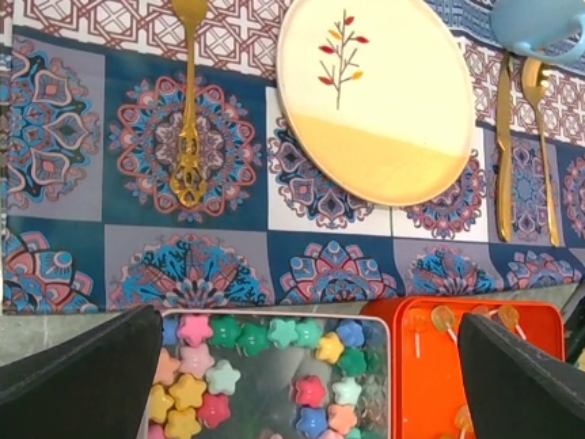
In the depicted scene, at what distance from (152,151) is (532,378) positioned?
33.1 cm

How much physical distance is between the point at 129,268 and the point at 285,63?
0.20 m

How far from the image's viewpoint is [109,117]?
1.224 feet

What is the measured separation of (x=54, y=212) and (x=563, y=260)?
47.9cm

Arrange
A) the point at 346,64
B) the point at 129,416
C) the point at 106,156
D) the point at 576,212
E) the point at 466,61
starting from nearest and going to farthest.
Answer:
the point at 129,416 < the point at 106,156 < the point at 346,64 < the point at 466,61 < the point at 576,212

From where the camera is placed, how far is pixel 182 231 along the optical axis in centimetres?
38.1

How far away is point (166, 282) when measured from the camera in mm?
362

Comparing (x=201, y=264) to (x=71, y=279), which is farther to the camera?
(x=201, y=264)

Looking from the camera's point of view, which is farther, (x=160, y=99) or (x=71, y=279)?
(x=160, y=99)

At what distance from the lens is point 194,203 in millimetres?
384

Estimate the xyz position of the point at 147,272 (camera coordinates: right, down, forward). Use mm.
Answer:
(-96, 36, 360)

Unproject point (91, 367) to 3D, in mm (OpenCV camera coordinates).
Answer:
(-40, 30, 108)

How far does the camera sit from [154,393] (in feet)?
1.10

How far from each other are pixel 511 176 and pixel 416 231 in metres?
0.14

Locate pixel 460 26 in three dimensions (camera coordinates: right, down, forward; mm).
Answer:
(170, -193, 536)

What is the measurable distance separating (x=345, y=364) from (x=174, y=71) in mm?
251

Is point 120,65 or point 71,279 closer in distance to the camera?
point 71,279

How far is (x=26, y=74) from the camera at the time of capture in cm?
35.3

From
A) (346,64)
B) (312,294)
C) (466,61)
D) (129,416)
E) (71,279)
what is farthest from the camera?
(466,61)

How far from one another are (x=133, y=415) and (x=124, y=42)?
1.045ft

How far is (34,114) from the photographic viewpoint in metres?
0.35

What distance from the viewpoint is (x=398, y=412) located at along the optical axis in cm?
37.0

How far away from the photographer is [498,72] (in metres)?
0.55
